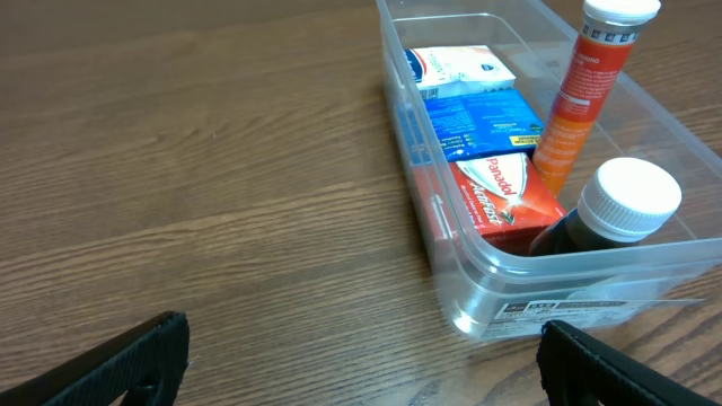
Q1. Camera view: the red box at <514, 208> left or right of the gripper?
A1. right

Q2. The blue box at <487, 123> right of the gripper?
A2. yes

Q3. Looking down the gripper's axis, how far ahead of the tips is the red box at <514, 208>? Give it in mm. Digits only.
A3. 143

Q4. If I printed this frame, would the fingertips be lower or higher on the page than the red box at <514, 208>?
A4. lower

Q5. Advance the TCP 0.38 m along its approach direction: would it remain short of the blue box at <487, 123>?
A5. no

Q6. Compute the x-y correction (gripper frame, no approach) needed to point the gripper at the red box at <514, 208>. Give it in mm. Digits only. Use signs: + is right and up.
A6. 100, -35

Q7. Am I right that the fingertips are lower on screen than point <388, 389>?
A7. no

